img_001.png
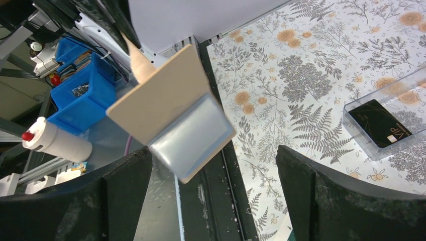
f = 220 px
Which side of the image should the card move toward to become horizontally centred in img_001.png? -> Left
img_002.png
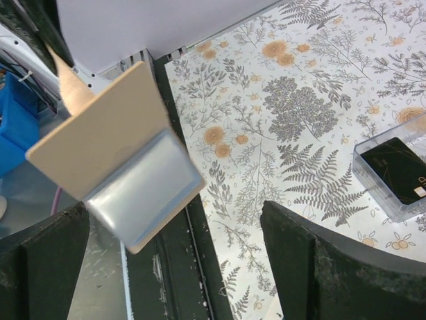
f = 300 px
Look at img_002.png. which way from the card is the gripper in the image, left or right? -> Left
